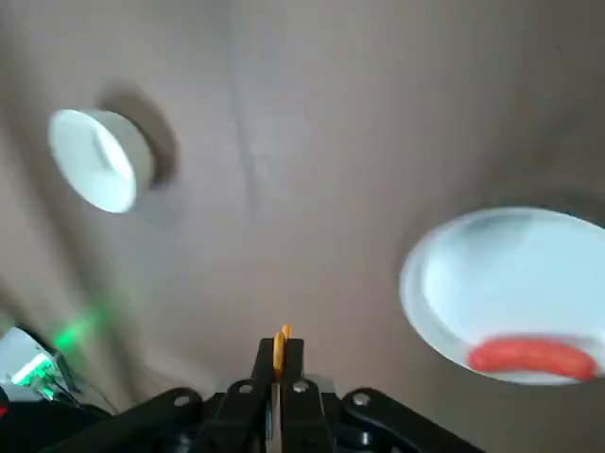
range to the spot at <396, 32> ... 26 centimeters
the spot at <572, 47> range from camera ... 22 centimeters
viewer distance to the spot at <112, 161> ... 45 centimeters
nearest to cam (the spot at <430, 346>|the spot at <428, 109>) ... The spot at <428, 109>
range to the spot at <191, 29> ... 32 centimeters
